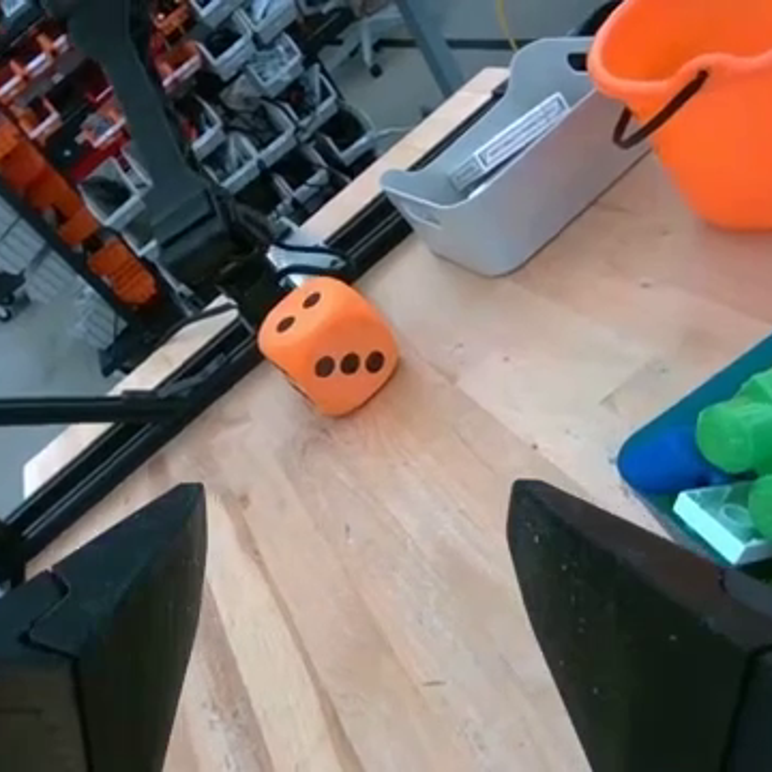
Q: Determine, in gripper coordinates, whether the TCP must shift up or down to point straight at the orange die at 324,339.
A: It's down in the gripper's frame.
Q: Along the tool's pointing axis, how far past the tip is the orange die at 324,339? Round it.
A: The orange die at 324,339 is 40 cm ahead.
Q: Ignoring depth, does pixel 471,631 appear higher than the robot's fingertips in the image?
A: No.
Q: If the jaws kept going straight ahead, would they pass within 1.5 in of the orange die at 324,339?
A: No
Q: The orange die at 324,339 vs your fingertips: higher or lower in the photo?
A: The orange die at 324,339 is higher in the photo.
